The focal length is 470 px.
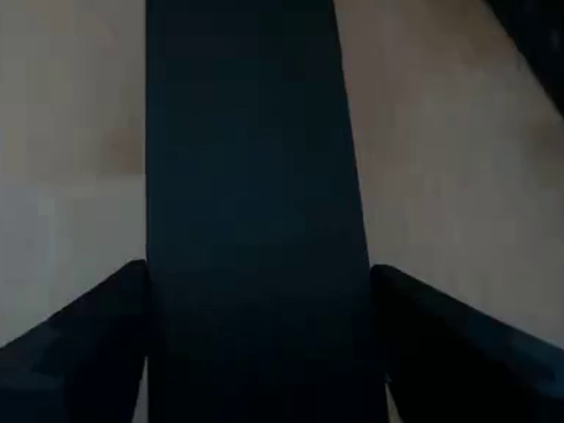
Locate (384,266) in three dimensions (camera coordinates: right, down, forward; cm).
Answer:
(2.2, 1.2, 10.7)

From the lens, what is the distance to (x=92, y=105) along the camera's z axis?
16.8cm

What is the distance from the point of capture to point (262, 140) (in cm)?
10.3

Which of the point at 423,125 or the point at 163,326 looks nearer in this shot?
the point at 163,326

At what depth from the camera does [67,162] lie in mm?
160

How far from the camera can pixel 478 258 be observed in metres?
0.16

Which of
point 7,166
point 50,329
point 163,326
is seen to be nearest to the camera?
point 50,329

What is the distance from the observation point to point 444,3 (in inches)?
7.47

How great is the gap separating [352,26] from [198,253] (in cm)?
12.7

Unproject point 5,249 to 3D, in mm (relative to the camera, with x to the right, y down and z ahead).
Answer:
(-95, 13, 149)

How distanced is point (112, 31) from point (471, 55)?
5.39 inches

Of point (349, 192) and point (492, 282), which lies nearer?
point (349, 192)

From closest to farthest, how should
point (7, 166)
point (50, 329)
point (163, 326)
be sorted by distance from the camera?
1. point (50, 329)
2. point (163, 326)
3. point (7, 166)

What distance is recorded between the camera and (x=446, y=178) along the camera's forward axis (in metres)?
0.17

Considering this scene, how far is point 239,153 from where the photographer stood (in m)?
0.10

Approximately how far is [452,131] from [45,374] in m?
0.16

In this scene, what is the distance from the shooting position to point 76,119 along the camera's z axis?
6.52 inches

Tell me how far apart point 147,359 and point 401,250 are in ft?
0.32

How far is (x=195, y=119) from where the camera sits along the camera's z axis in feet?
0.34

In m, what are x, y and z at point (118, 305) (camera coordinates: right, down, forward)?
(-0.028, 0.016, 0.079)

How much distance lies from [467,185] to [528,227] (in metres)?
0.02

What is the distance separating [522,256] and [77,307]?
0.14 meters

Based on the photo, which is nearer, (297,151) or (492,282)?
(297,151)
